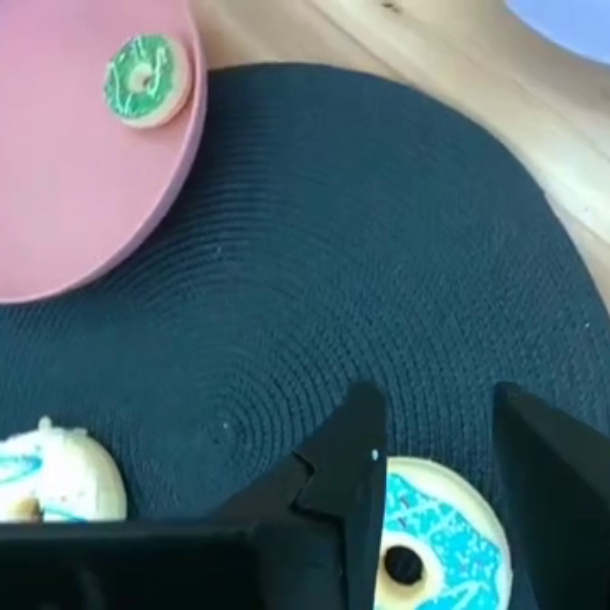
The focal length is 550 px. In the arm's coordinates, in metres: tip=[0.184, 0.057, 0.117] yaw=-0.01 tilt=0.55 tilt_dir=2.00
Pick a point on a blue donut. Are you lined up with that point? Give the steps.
Blue donut: pixel (438, 546)
Going straight down, the gripper lands at: (488, 391)
Offset right in the picture ≈ -0.018 m
Offset up in the picture ≈ -0.058 m
Picture right, in the arm's axes = (cos(yaw), sin(yaw)) = (cos(-0.01), sin(-0.01)) = (1.000, -0.010)
Picture up, in the arm's axes = (-sin(yaw), cos(yaw)) = (0.010, 1.000)
Move = offset right · picture right + offset up · picture up = -0.018 · (1.000, -0.010) + (-0.058) · (0.010, 1.000) = (-0.019, -0.058) m
Target = tip + move = (0.184, 0.057) + (-0.019, -0.058) = (0.165, -0.001) m
Length of the move = √((-0.019)² + (-0.058)²) = 0.061 m
Lined up (within 0.02 m)? 0.061 ≥ 0.02, so no
